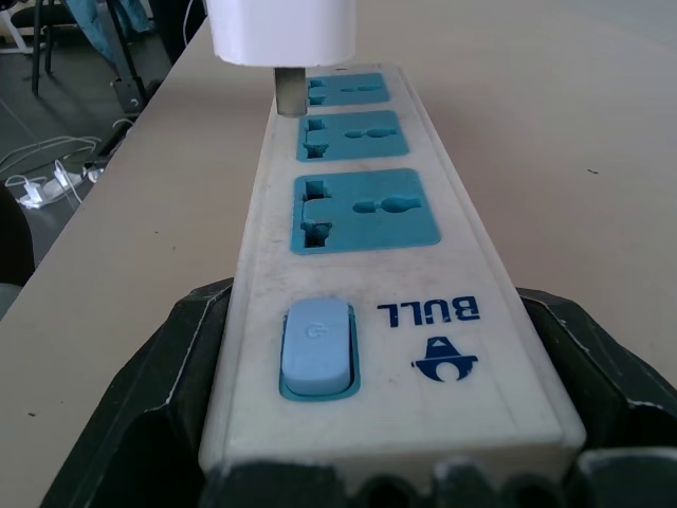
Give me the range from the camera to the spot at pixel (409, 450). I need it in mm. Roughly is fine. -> 59
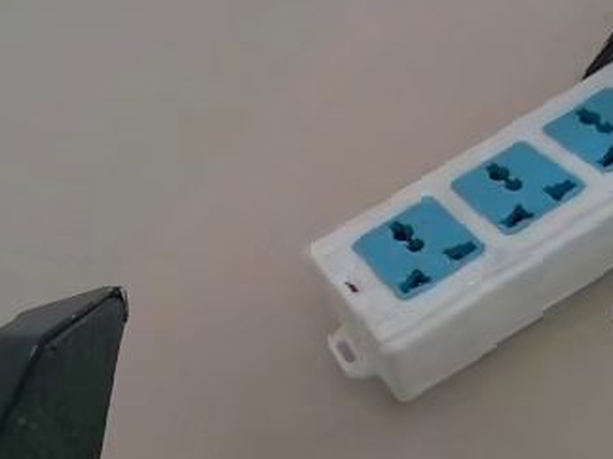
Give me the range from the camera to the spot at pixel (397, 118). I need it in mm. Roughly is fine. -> 362
